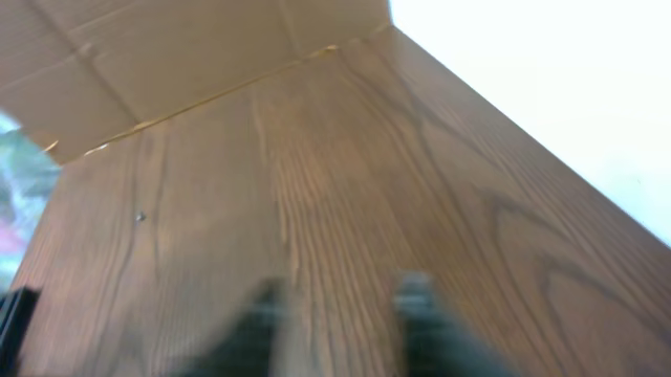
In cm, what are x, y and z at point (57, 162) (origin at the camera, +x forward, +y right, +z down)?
(77.4, -63.2, -5.5)

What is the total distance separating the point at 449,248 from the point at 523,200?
104mm

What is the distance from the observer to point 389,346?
0.326m

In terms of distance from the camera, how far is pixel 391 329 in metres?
0.336

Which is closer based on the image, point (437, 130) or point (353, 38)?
point (437, 130)

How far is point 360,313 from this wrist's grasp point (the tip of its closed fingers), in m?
0.280

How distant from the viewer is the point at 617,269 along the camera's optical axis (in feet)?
1.029

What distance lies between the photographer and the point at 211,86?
2.460ft

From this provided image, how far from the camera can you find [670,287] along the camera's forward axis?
0.962 feet

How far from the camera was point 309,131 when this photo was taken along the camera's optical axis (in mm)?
584

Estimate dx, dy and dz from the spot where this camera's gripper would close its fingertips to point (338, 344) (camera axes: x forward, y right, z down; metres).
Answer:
(0.246, 0.006, 0.124)

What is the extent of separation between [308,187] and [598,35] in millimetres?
362

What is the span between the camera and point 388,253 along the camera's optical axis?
1.280 feet

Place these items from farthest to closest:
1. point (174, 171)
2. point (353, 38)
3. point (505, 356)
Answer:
point (353, 38)
point (174, 171)
point (505, 356)

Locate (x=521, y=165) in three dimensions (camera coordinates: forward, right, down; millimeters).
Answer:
(417, 234, -26)

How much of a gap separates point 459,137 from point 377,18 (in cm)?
40.7

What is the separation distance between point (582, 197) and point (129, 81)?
803 millimetres

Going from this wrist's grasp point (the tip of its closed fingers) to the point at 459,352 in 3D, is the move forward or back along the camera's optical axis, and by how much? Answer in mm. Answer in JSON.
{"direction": "back", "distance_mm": 35}

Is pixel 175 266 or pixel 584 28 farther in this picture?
pixel 175 266

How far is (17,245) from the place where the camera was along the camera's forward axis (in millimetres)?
869

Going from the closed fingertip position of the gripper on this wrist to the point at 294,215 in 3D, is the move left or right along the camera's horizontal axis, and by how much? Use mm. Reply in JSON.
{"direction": "left", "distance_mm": 52}

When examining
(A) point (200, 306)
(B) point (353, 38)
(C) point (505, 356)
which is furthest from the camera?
(B) point (353, 38)

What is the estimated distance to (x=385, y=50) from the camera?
0.690m

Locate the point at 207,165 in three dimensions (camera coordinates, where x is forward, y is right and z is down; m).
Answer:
(0.603, -0.222, -0.037)

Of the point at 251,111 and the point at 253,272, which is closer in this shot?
the point at 253,272

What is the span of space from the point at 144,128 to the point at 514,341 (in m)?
0.799

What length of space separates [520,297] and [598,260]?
84mm
